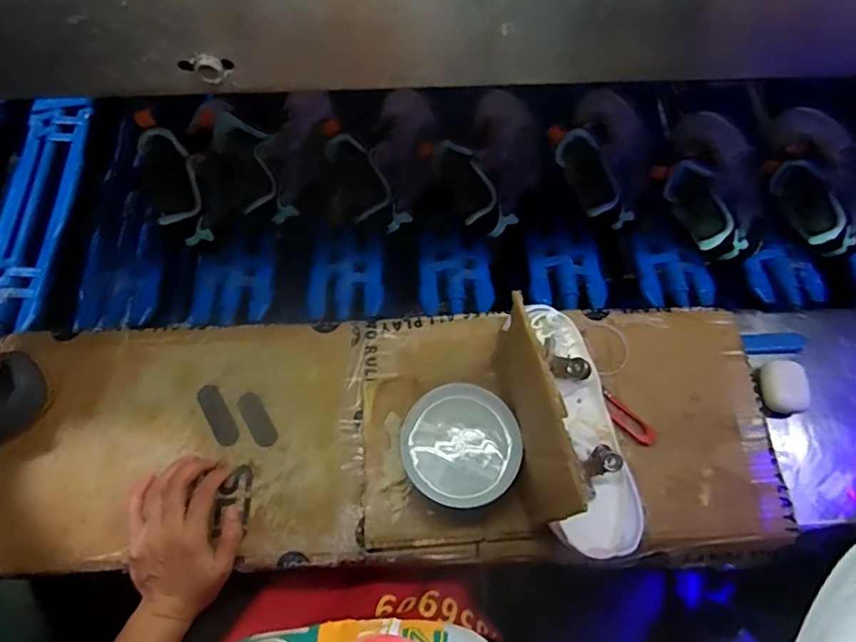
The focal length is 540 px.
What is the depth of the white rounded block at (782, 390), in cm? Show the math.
Edge pixels: (785, 359), (785, 415)
Real size ~ 5.8 cm
Size in the image = 415 - 359 = 56 px
Depth = focal length * real size / size in the image = 540 * 5.8 / 56 = 55.9 cm
